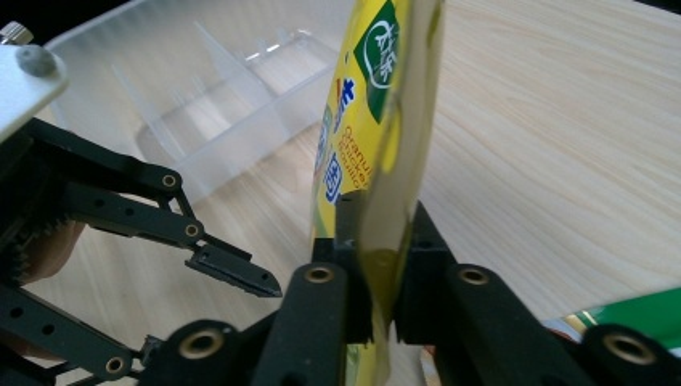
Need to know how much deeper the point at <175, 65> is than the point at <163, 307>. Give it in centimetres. 9.2cm
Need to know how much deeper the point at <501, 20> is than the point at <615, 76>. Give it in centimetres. 6.4cm
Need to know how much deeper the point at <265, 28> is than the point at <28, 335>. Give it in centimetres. 24.6cm
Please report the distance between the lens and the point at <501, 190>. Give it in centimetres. 23.8cm
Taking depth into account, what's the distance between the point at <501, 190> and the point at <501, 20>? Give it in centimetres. 20.6cm
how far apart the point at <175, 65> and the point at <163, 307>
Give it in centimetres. 21.7cm
